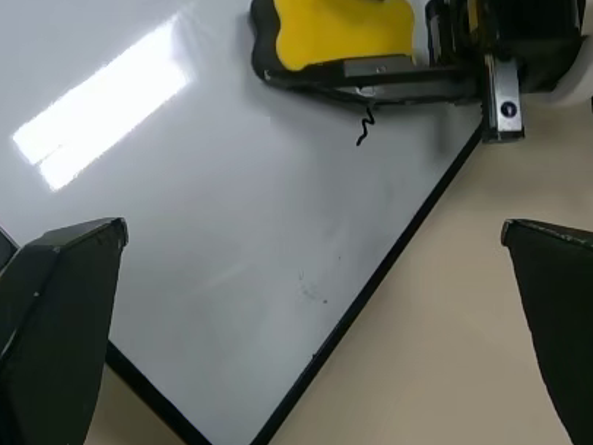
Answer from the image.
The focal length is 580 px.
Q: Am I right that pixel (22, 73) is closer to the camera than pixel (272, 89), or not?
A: yes
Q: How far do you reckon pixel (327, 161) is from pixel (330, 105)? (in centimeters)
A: roughly 2.1 centimetres
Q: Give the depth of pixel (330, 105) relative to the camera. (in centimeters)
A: roughly 20.7 centimetres
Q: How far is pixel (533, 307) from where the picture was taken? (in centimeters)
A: roughly 9.8 centimetres
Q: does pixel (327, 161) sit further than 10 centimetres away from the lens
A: yes
